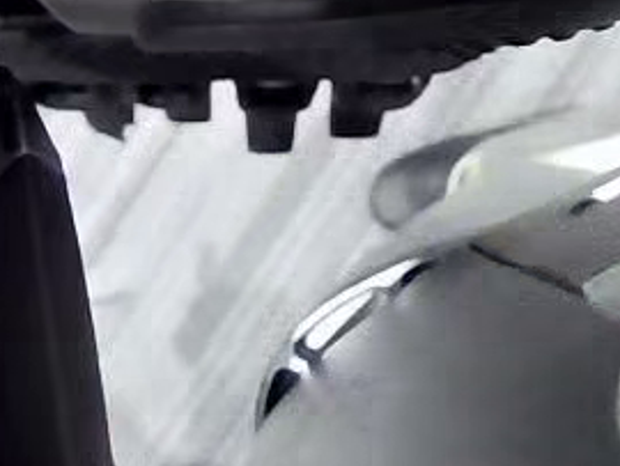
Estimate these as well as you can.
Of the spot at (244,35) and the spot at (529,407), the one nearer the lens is the spot at (244,35).
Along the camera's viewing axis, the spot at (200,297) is 59 cm out.
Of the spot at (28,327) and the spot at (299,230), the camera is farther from the spot at (299,230).
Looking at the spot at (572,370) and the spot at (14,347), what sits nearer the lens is the spot at (14,347).
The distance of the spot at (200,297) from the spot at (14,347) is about 53 cm.
